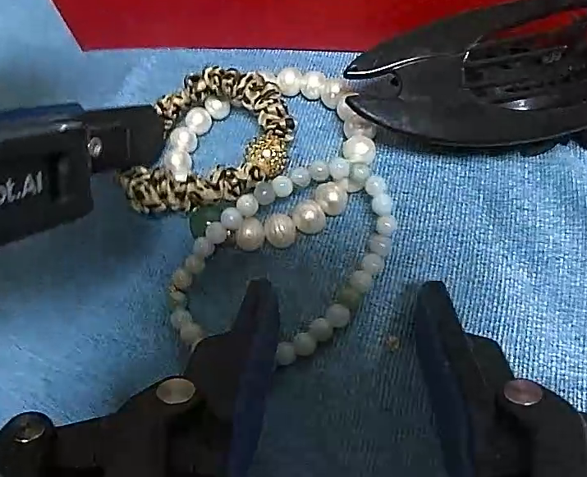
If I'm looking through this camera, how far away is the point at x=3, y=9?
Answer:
~9.7 in
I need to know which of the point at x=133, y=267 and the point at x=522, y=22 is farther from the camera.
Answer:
The point at x=133, y=267
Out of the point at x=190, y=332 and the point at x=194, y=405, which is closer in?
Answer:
The point at x=194, y=405
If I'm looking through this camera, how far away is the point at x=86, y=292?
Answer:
~5.7 in
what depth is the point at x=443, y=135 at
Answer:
~5.2 in
